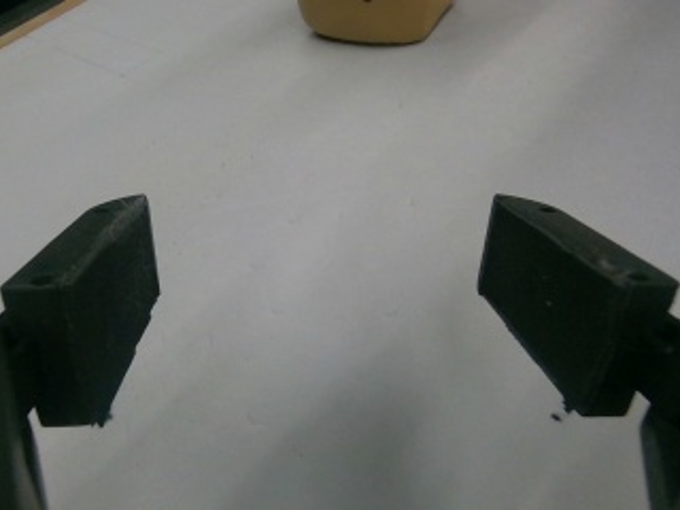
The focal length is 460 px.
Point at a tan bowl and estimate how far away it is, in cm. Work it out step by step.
Location: (379, 22)
Opposite edges: (307, 22), (436, 22)
Size in pixels = 436 - 307 = 129 px
True size ≈ 6.8 cm
Distance = focal length * true size / size in pixels = 460 * 6.8 / 129 = 24.2 cm
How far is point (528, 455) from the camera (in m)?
0.111
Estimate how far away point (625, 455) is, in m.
0.106
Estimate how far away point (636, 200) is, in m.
0.149
